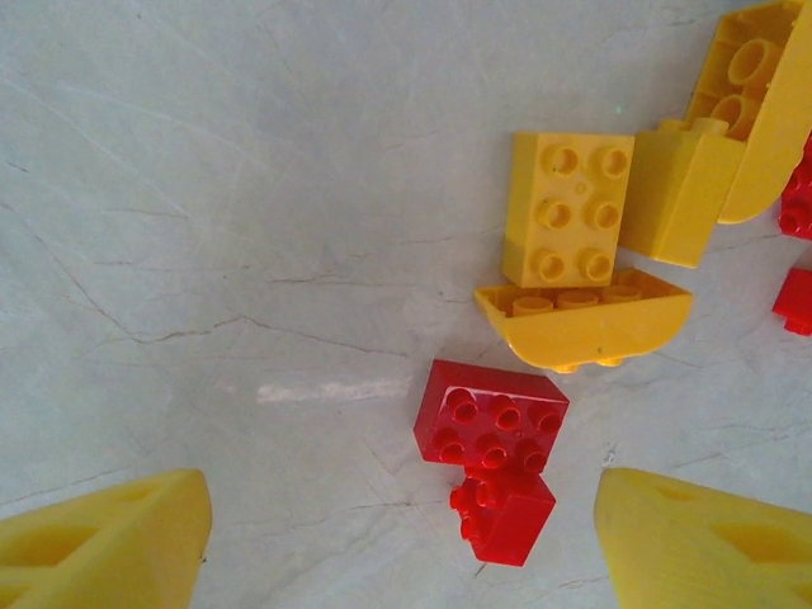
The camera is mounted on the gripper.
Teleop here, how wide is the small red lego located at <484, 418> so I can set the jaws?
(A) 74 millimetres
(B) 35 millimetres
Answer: B
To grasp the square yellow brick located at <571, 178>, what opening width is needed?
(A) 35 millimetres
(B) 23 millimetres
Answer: A
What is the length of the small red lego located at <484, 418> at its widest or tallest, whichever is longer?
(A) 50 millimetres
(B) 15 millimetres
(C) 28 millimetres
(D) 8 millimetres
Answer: A
